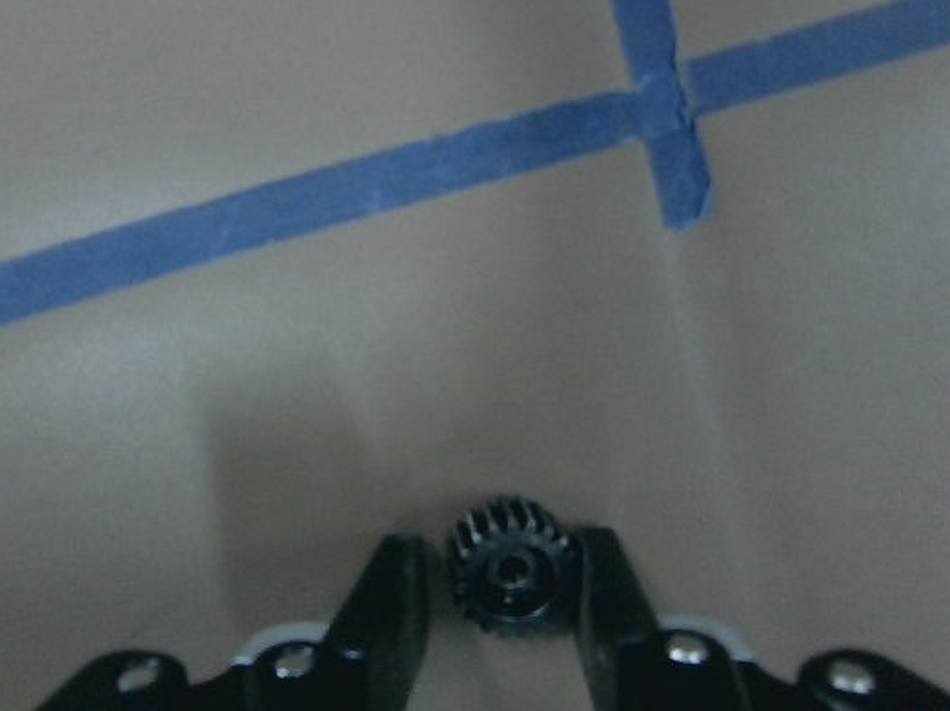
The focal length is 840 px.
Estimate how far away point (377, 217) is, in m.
0.14
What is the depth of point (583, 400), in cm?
15.1
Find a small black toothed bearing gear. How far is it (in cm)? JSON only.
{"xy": [512, 555], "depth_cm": 14.6}
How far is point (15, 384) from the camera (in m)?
0.14
